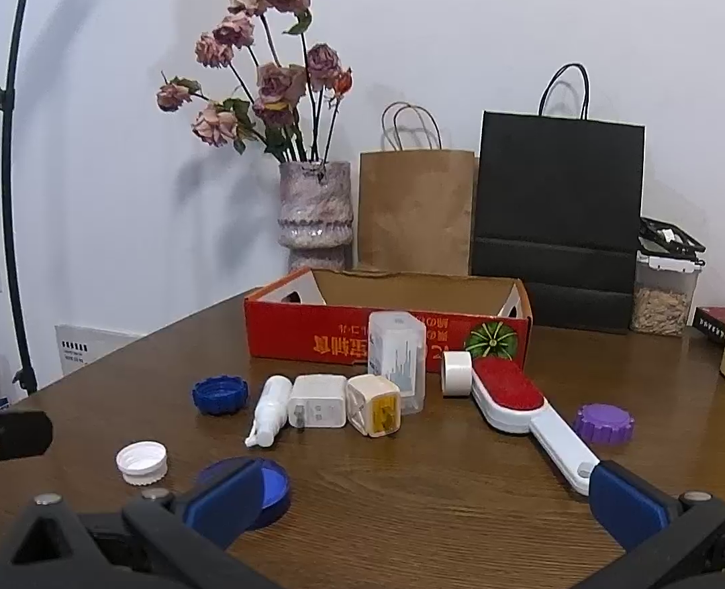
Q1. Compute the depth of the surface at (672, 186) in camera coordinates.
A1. 72.4 centimetres

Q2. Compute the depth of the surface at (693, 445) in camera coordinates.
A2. 36.4 centimetres

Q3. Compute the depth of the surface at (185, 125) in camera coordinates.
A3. 101.7 centimetres

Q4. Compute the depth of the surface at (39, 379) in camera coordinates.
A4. 140.2 centimetres

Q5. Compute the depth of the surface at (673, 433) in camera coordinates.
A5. 39.1 centimetres

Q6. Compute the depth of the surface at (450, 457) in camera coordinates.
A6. 37.4 centimetres

